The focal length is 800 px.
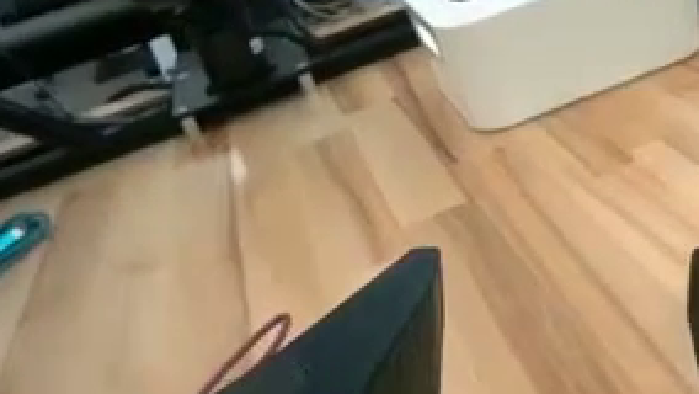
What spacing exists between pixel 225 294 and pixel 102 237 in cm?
16.6

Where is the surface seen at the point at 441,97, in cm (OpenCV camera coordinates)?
(7.4, -7.9, 62.3)

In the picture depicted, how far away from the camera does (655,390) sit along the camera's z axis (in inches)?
11.96

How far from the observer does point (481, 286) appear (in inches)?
15.65

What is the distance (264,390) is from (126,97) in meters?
0.827

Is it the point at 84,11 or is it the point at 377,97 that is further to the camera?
the point at 84,11

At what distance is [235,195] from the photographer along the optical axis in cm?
59.3

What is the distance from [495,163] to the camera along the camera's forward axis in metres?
0.499

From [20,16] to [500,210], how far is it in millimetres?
886

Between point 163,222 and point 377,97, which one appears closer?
point 163,222

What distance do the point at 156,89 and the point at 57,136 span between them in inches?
5.40

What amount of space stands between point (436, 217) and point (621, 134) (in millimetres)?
129

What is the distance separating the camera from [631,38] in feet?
1.701

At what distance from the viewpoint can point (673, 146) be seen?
44.3 cm

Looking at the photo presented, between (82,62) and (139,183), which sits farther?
(82,62)

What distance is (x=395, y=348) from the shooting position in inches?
2.99

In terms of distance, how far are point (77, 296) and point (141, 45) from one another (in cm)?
60.0

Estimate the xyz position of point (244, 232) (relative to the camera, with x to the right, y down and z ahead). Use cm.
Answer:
(-6.4, 2.2, 53.7)

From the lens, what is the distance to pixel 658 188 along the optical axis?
415 millimetres

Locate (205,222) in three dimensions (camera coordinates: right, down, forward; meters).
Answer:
(-0.093, 0.016, 0.569)

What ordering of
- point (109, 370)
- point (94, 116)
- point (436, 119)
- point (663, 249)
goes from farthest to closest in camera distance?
point (94, 116), point (436, 119), point (109, 370), point (663, 249)

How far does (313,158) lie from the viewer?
0.603 metres

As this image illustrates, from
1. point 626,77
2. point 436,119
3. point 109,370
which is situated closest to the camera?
point 109,370
